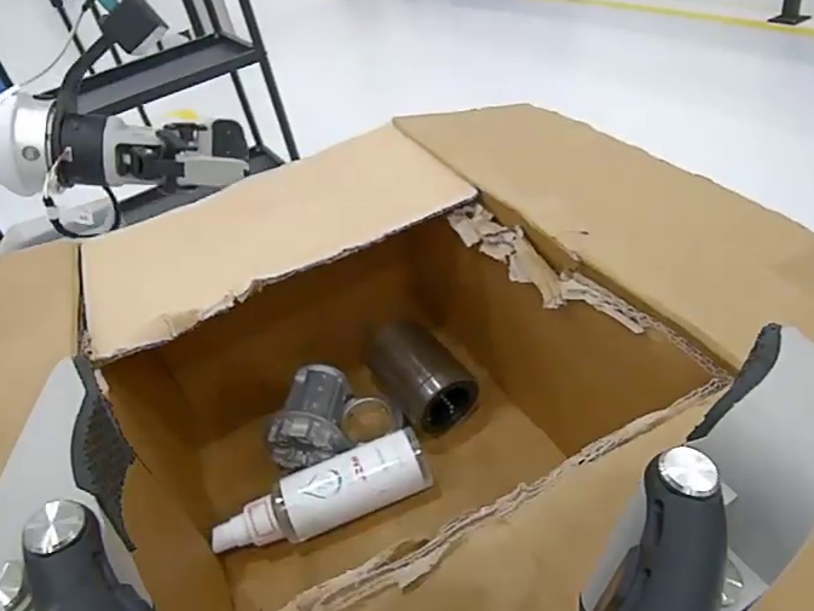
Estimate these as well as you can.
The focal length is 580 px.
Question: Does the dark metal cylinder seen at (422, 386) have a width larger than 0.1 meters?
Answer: No

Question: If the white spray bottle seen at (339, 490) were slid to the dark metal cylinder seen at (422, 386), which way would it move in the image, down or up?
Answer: Up

